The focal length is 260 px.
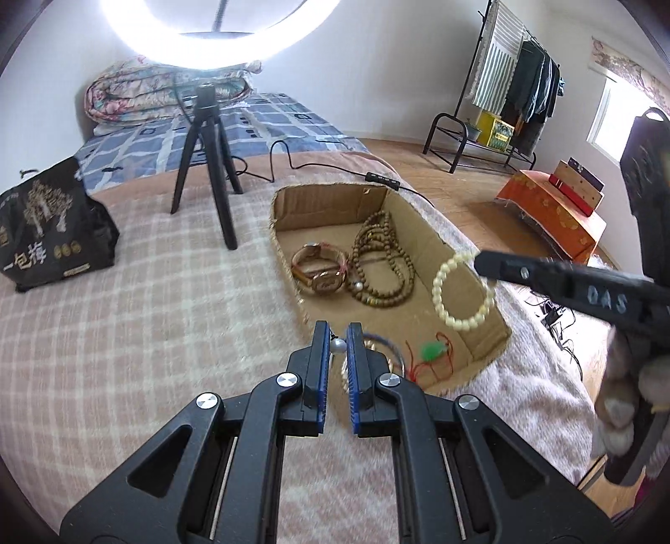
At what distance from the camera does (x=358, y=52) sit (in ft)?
4.10

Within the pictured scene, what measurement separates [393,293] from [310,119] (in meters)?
0.84

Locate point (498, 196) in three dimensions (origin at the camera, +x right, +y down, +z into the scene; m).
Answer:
(1.046, -0.431, 1.391)

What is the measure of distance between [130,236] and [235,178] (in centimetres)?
18.5

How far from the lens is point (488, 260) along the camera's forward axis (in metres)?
0.14

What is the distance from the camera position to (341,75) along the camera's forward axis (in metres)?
1.35

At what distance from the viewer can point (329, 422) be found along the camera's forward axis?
0.18m

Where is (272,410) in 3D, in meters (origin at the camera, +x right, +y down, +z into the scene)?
(-0.018, 0.041, 0.063)

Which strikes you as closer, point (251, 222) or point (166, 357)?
point (166, 357)

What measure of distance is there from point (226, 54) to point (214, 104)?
0.216 ft

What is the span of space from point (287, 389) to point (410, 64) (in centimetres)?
208.2

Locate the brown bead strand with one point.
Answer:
(379, 264)

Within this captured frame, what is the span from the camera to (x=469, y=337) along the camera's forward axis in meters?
0.24

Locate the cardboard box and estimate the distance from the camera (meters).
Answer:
[444,247], 0.273 meters

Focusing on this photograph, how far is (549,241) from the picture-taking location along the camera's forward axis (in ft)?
3.86

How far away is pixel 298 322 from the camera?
24.3 centimetres

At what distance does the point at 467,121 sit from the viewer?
1682mm

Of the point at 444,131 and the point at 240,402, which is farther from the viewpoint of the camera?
the point at 444,131

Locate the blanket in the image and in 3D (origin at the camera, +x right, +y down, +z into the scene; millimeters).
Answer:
(147, 293), at (-206, 33, 226)

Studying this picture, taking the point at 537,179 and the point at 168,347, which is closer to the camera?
the point at 168,347
